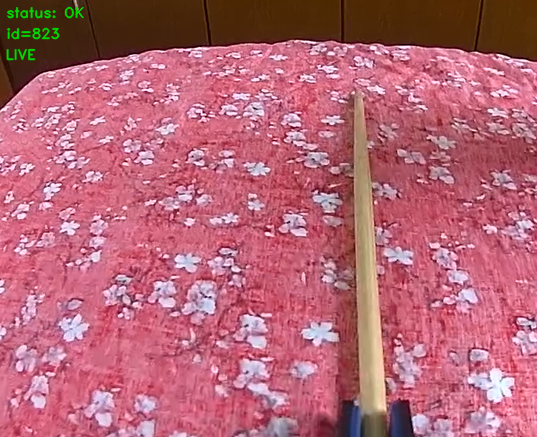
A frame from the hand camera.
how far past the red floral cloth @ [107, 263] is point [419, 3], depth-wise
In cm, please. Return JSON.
{"value_cm": 96.6}

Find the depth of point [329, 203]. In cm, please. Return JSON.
{"value_cm": 19.1}

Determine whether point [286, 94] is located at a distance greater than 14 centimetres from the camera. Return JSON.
{"value": true}

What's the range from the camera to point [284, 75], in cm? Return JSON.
{"value_cm": 28.9}

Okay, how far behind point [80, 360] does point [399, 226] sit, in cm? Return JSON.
{"value_cm": 2.8}

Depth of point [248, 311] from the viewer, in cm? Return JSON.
{"value_cm": 15.5}

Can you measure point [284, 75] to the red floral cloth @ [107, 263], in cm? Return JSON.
{"value_cm": 16.6}

